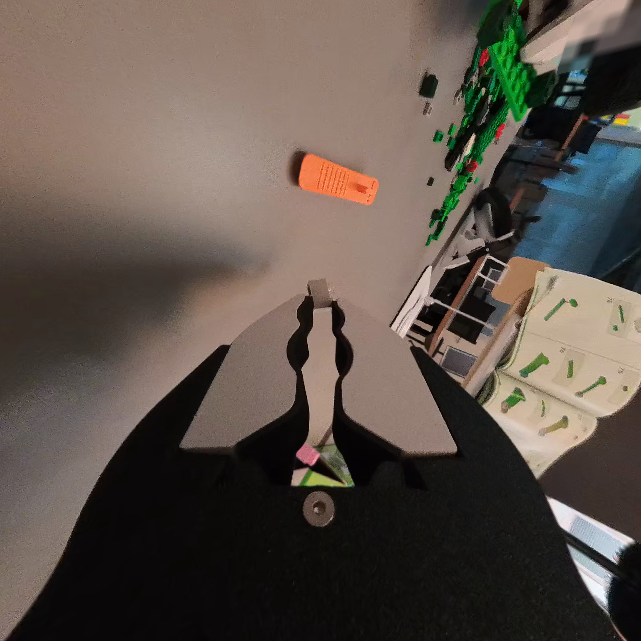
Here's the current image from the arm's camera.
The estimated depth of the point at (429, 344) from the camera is 190.3 cm.
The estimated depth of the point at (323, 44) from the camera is 11.0 cm.
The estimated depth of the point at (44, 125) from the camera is 6.3 cm.
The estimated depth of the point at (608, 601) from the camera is 114.9 cm.
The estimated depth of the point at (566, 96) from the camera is 281.4 cm.
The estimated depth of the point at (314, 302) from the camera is 14.2 cm.
